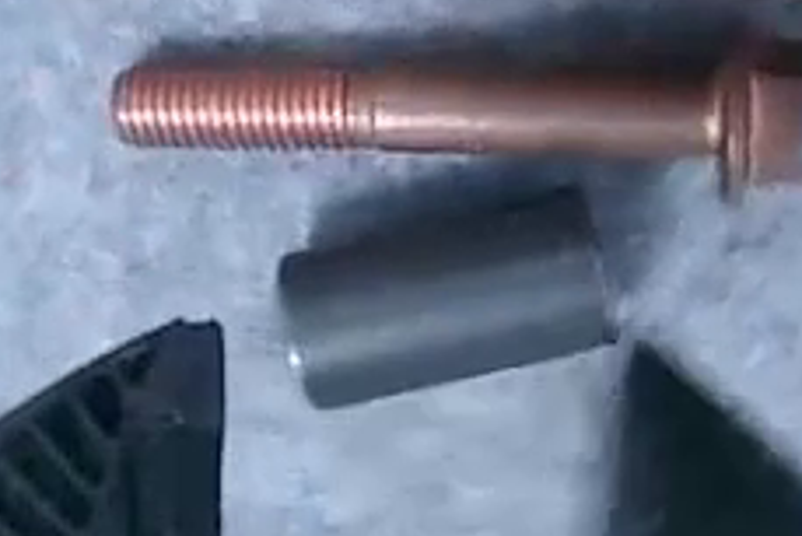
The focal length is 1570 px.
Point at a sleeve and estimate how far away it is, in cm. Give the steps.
Position in the image: (446, 292)
Edge pixels: (287, 333), (602, 262)
Size in pixels = √((602 - 287)² + (333 - 262)²) = 323 px
Physical size ≈ 3.4 cm
Depth = focal length × physical size / size in pixels = 1570 × 3.4 / 323 = 16.5 cm
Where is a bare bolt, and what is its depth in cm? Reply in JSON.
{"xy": [446, 113], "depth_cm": 16.8}
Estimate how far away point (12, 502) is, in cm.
10.7
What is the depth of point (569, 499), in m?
0.181
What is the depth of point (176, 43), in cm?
18.0
